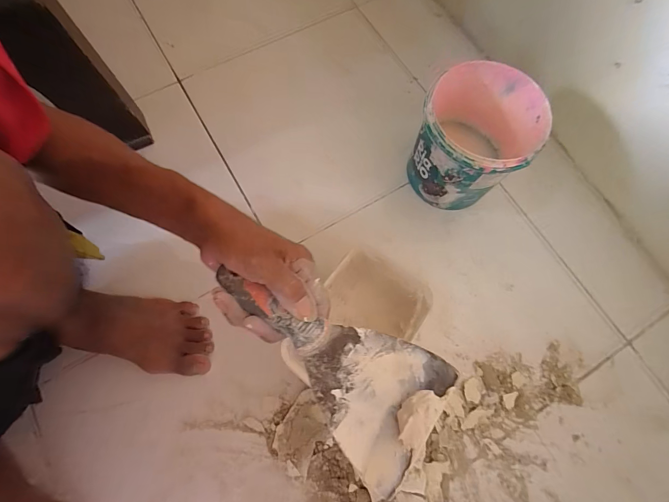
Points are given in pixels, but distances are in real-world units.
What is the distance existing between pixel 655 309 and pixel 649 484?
255 millimetres

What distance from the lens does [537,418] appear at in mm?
476

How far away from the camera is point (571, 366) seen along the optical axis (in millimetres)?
497

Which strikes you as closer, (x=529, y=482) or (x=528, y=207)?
(x=529, y=482)

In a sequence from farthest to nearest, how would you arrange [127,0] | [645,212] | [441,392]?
1. [127,0]
2. [645,212]
3. [441,392]

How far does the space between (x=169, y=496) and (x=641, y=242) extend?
2.698ft

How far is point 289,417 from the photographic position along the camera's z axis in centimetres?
46.1

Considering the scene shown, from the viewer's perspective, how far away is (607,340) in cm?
51.5

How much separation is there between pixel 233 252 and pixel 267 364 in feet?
0.955

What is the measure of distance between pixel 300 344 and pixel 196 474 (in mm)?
354

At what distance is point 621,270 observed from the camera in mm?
555

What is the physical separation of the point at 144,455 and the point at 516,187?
0.703 meters

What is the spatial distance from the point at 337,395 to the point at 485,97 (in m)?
0.485

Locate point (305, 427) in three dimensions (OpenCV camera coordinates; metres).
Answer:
(-0.040, 0.243, 0.453)

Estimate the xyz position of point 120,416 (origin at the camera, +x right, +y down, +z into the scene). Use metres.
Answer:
(-0.300, 0.232, 0.462)

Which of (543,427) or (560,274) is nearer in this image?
(543,427)

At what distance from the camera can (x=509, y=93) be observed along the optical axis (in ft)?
1.586

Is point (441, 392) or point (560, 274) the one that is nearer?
point (441, 392)

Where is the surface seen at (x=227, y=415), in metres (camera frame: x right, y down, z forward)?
(-0.152, 0.233, 0.466)

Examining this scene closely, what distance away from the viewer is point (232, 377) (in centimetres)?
48.6

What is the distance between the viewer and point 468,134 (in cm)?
55.9

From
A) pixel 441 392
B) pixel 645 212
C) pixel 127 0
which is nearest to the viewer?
pixel 441 392

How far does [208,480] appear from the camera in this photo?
44.7cm
